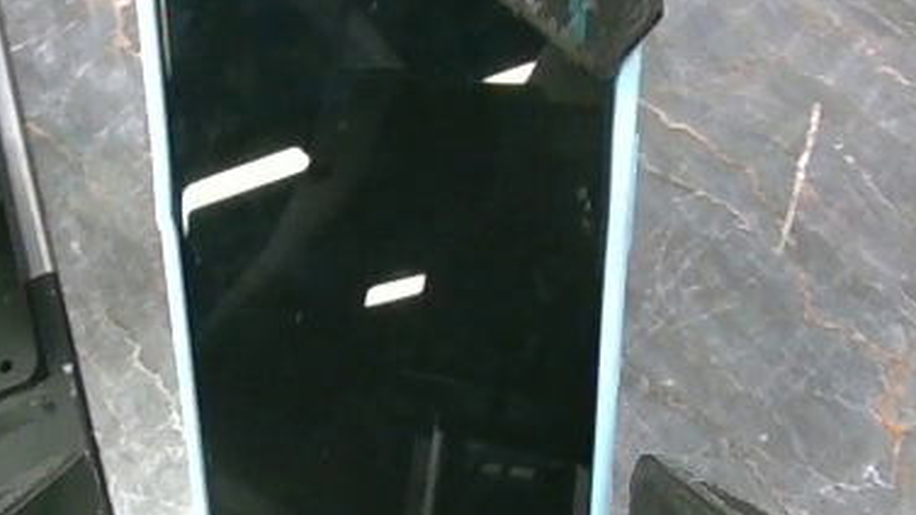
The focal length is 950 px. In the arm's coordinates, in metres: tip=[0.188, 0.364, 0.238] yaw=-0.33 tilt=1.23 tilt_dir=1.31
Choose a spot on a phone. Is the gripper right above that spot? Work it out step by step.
Phone: at (389, 251)
Going straight down, the gripper lands at: (372, 495)
Gap right in the image ≈ 0.007 m
Gap up in the image ≈ 0.034 m
Image right, in the arm's axes = (cos(yaw), sin(yaw)) = (cos(-0.33), sin(-0.33)) = (0.946, -0.324)
Image up, in the arm's axes = (-sin(yaw), cos(yaw)) = (0.324, 0.946)
Move = gap right * image right + gap up * image up = 0.007 * (0.946, -0.324) + 0.034 * (0.324, 0.946) = (0.018, 0.030) m
Goal = tip + move = (0.188, 0.364) + (0.018, 0.030) = (0.206, 0.394) m
Distance to move = sqrt(0.018^2 + 0.030^2) = 0.035 m
Lined up (within 0.02 m)? 0.035 >= 0.02, so no
